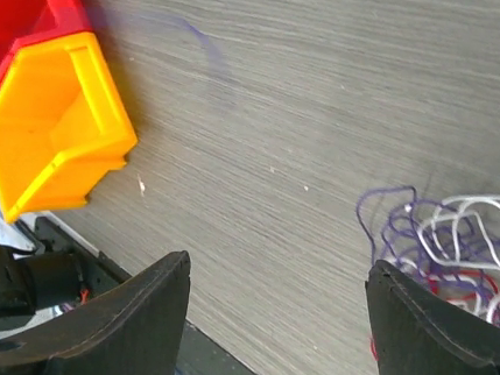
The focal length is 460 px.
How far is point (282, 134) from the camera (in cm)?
35.2
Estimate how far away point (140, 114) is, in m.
0.45
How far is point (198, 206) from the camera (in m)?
0.41
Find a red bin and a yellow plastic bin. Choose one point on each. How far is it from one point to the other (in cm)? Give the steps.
Red bin: at (20, 1), depth ≈ 50.4 cm
Yellow plastic bin: at (54, 129), depth ≈ 54.0 cm
Gap across the image ≈ 13.8 cm
Depth gap = 54.0 − 50.4 = 3.6 cm
Distance = √(gap across the image² + depth gap²) = √(13.8² + 3.6²) = 14.3 cm
